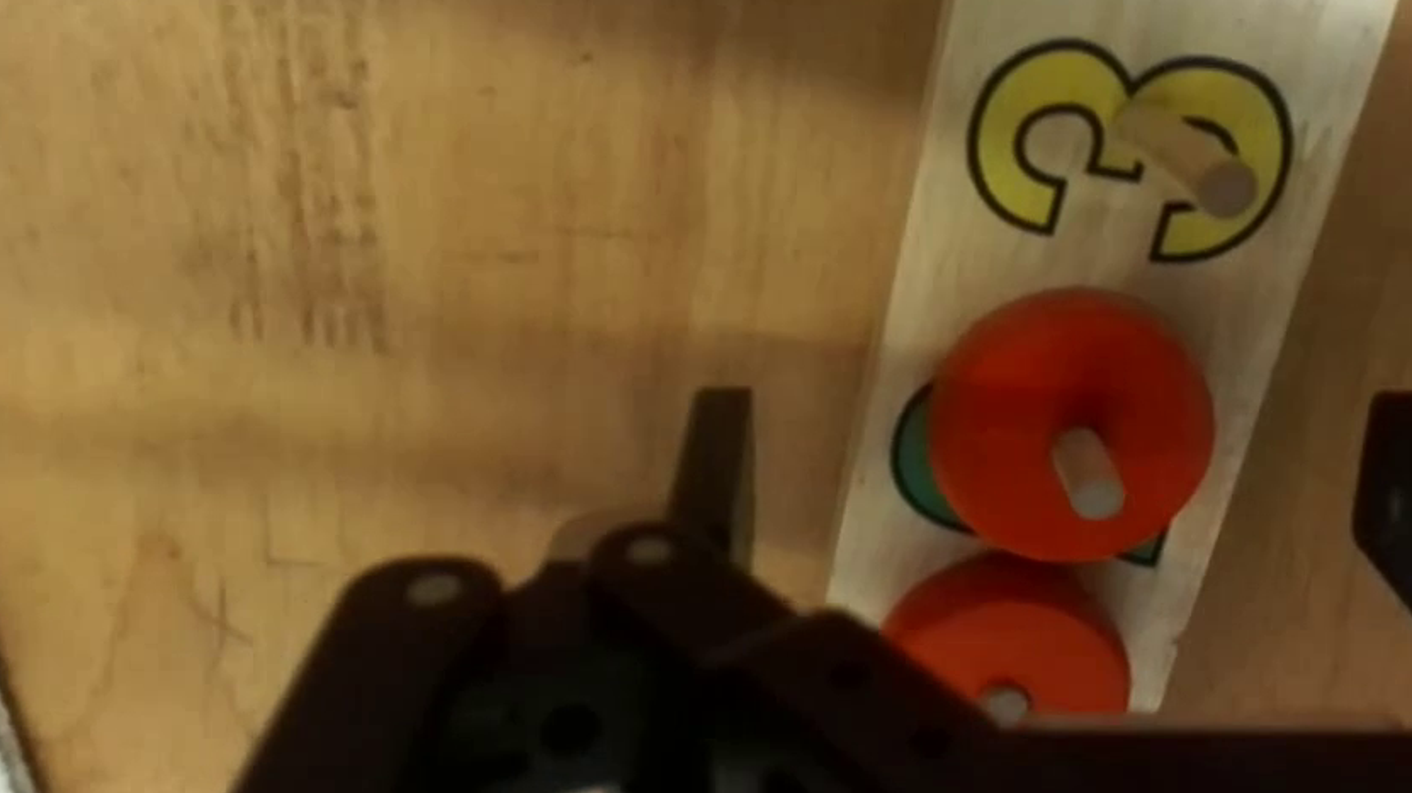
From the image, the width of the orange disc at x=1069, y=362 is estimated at 1.4 inches.
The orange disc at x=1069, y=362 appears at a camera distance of 6.4 inches.
